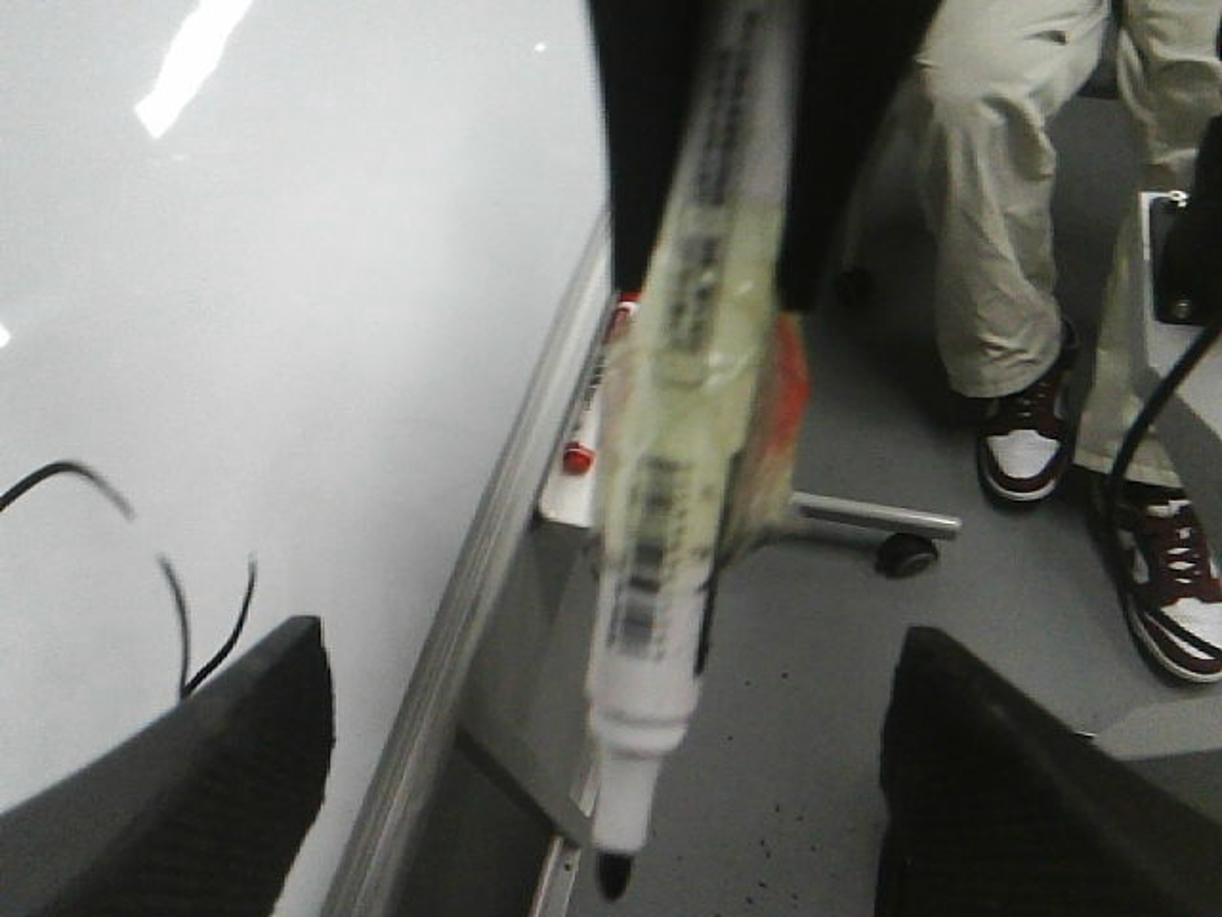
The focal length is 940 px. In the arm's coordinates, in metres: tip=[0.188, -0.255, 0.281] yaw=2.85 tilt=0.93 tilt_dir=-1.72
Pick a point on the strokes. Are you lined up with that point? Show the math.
Strokes: pixel (186, 619)
Going straight down, the gripper lands at: (609, 688)
Error right in the picture ≈ -0.129 m
Error up in the picture ≈ 0.052 m
Picture right, in the arm's axes = (cos(yaw), sin(yaw)) = (cos(2.85), sin(2.85)) = (-0.958, 0.287)
Picture up, in the arm's axes = (-sin(yaw), cos(yaw)) = (-0.287, -0.958)
Move = error right * picture right + error up * picture up = -0.129 * (-0.958, 0.287) + 0.052 * (-0.287, -0.958) = (0.109, -0.087) m
New position = tip + move = (0.188, -0.255) + (0.109, -0.087) = (0.297, -0.342) m
Distance to move = sqrt(0.109^2 + (-0.087)^2) = 0.139 m
Lined up (within 0.02 m)? 0.139 >= 0.02, so no
